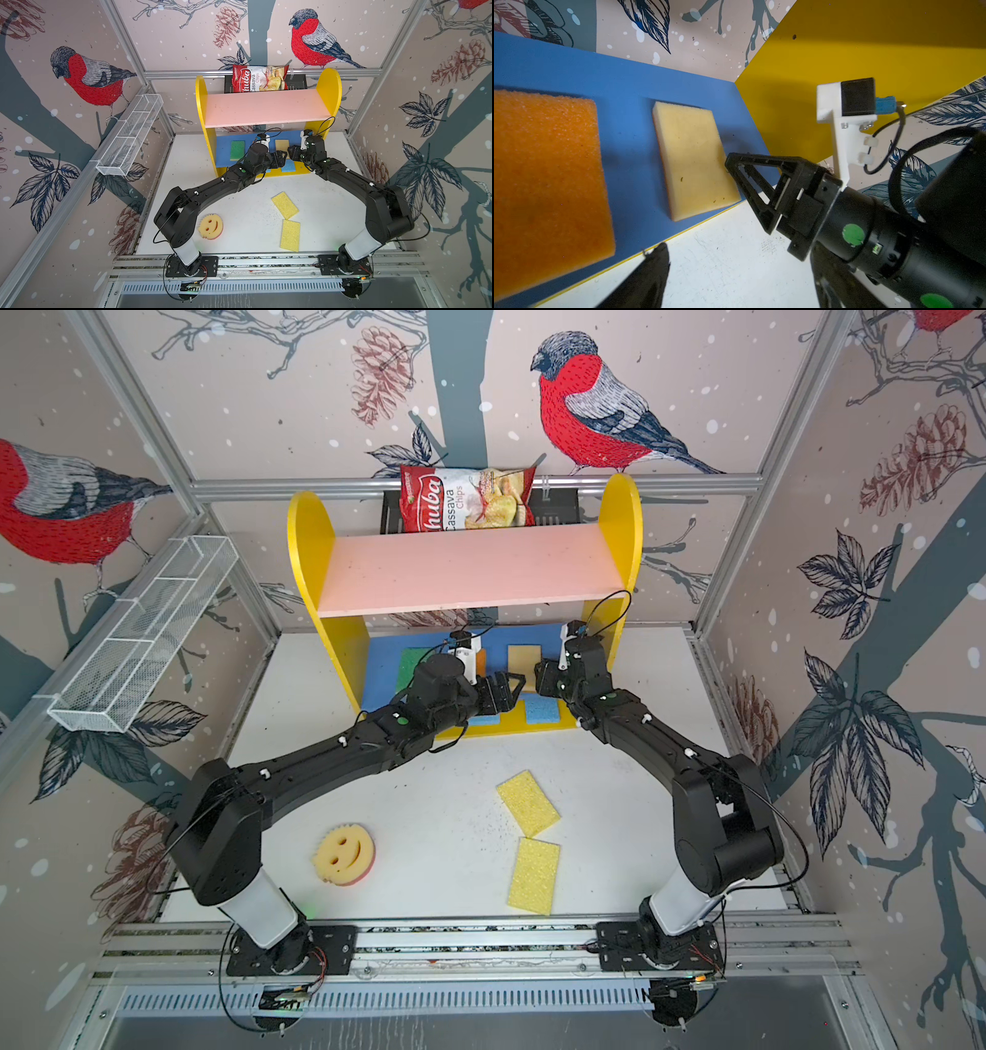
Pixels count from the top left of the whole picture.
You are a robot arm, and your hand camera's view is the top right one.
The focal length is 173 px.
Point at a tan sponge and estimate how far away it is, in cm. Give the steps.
Location: (693, 160)
Opposite edges: (675, 104), (707, 211)
Size in pixels = √((707 - 675)² + (211 - 104)²) = 112 px
Physical size ≈ 11.6 cm
Distance from the camera = focal length · physical size / size in pixels = 173 · 11.6 / 112 = 17.9 cm
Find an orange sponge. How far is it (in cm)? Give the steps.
Location: (547, 173)
Opposite edges: (555, 97), (555, 278)
Size in pixels = 278 - 97 = 181 px
Physical size ≈ 11.5 cm
Distance from the camera = focal length · physical size / size in pixels = 173 · 11.5 / 181 = 11.0 cm
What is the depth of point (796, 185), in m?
0.14
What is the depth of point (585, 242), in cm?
10.5
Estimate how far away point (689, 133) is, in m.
0.19
